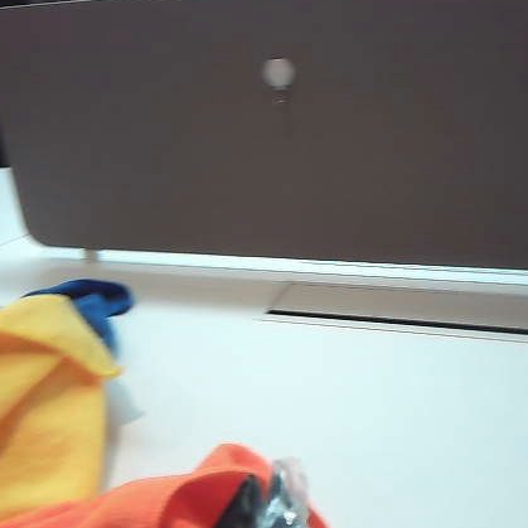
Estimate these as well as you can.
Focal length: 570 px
### Estimate how far from the lens the orange cloth at x=149, y=523 is. Measure in millimeters. No need to be exact. Leave out the unit.
252

### would 300 mm of forward travel leave the gripper short of the yellow rag at x=4, y=416
(yes/no)
no

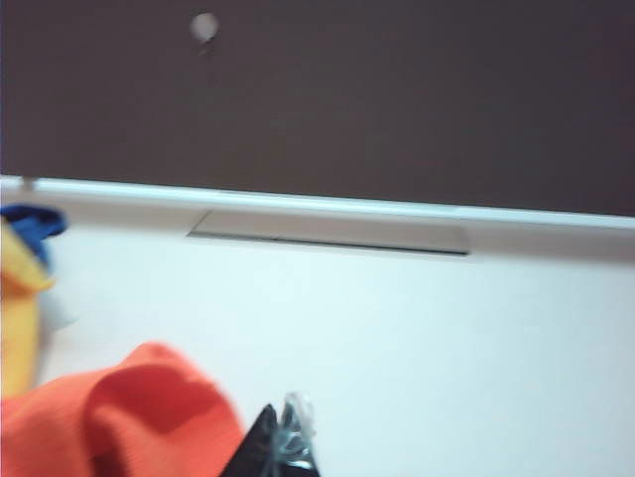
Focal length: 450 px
### Estimate how far from the lens the rag at x=18, y=318 is. Measure in millimeters. No need to be exact. Leave out the unit.
359

### would 49 mm of forward travel leave the gripper short of the orange cloth at x=119, y=416
(yes/no)
yes

